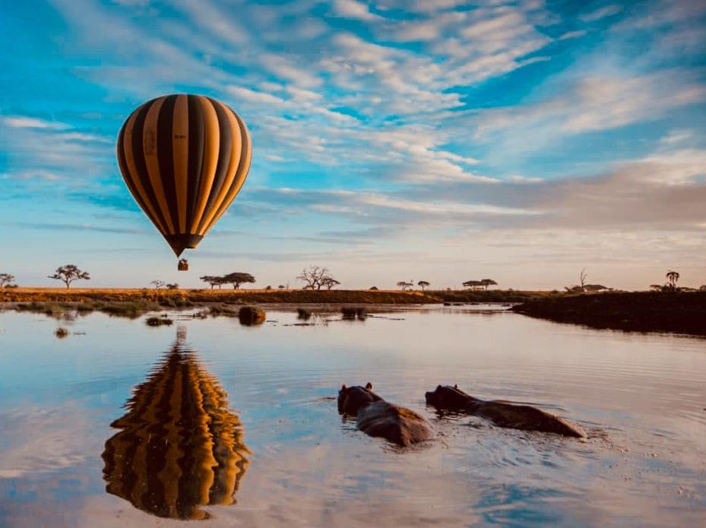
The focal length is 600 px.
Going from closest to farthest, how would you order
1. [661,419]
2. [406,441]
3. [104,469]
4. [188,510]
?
[188,510] < [104,469] < [406,441] < [661,419]

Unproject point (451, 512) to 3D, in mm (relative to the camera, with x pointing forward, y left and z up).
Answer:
(7770, -1288, -3240)

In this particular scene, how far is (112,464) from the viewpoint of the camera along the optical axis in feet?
31.2

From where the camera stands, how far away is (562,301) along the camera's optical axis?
212 ft

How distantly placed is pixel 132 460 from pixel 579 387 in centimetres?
1311

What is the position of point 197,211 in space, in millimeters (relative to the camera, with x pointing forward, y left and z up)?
(24281, 6316, 2136)

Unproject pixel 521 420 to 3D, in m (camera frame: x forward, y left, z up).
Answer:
(12.14, -3.44, -3.19)

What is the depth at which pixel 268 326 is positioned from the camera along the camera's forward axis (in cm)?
4006

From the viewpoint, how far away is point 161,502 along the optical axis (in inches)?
315

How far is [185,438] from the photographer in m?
11.2

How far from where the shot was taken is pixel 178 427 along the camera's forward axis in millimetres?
12070

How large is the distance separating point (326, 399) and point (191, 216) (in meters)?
11.8

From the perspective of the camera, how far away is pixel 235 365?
21.2 m

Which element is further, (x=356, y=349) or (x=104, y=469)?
(x=356, y=349)

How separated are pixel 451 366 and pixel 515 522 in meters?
14.9

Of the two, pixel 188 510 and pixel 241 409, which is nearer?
pixel 188 510

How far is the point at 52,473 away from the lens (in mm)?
9055

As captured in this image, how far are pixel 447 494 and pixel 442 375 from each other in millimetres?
11702

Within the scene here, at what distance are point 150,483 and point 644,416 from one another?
10643mm

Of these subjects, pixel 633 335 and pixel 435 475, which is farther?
pixel 633 335

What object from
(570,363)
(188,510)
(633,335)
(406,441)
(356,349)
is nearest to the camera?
(188,510)

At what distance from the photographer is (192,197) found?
23875mm

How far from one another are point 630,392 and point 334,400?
837cm
